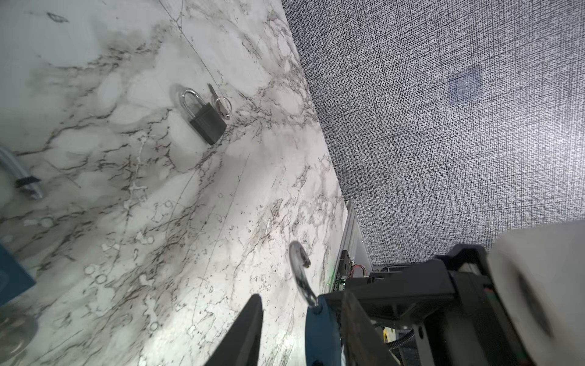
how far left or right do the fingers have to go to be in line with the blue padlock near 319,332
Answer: Right: 1.1 centimetres
